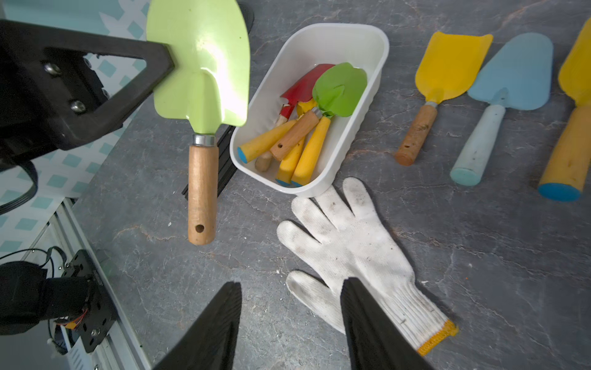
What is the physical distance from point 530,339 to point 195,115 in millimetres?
343

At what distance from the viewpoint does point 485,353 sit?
7.62 inches

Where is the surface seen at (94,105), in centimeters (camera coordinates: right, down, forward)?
(-13.6, -4.7, 14.3)

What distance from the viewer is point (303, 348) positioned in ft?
0.813

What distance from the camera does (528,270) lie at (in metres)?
0.200

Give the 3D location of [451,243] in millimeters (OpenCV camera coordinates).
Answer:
(178, 66, 228)

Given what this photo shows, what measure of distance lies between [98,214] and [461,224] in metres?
0.696

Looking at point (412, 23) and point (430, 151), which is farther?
point (412, 23)

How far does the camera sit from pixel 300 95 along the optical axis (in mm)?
330

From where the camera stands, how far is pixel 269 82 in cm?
33.6

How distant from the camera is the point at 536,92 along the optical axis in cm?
23.8

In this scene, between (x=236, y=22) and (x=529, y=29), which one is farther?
(x=529, y=29)

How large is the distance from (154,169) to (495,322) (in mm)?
587

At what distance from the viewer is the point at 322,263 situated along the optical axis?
26.2cm

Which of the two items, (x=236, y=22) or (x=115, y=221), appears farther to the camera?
(x=115, y=221)

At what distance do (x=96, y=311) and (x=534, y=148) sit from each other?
0.690m

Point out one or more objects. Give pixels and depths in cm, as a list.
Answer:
- glove (352, 243): 26.1 cm
- box (378, 45): 28.5 cm
- shovel (201, 74): 15.6 cm

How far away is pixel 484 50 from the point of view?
26.1 cm
